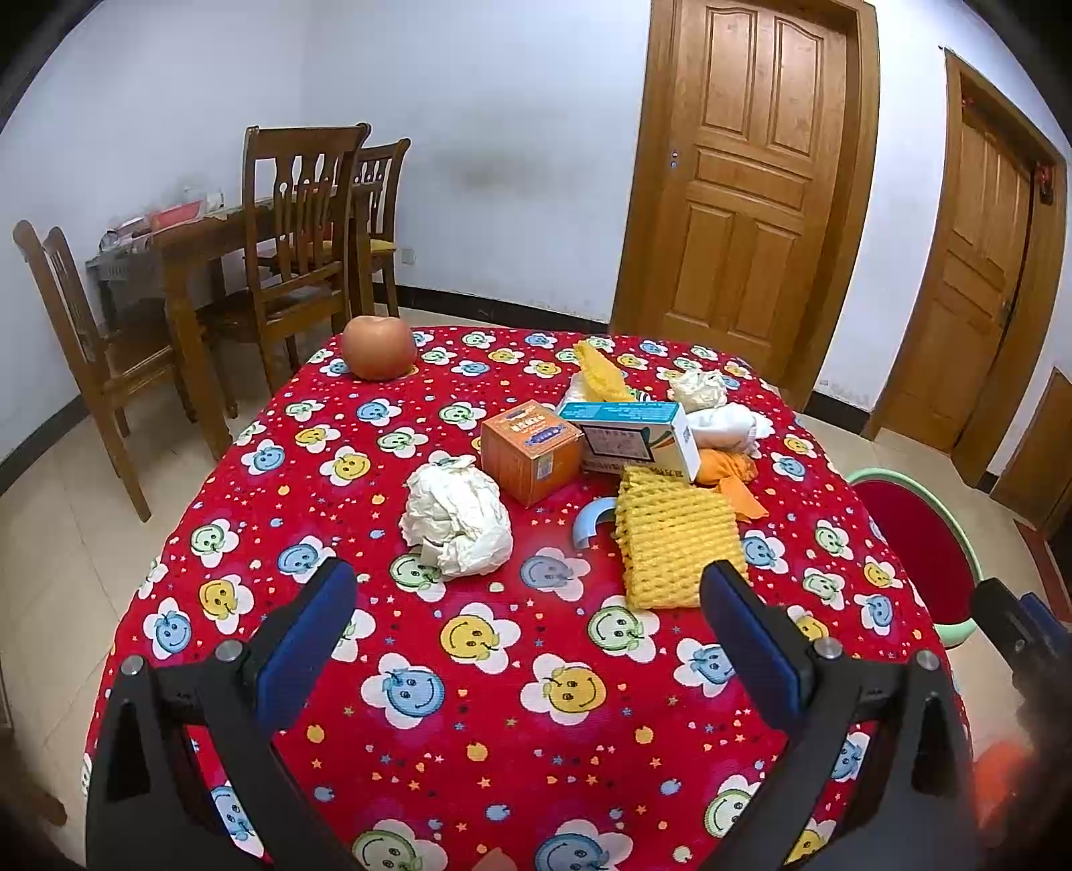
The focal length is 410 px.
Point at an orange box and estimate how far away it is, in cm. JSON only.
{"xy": [530, 449], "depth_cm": 23.9}
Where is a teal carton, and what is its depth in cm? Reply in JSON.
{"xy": [623, 433], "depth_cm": 24.0}
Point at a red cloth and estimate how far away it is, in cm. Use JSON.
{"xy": [620, 775], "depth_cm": 13.0}
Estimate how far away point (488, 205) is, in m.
1.665
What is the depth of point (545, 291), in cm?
181.7
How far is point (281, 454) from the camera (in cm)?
27.7
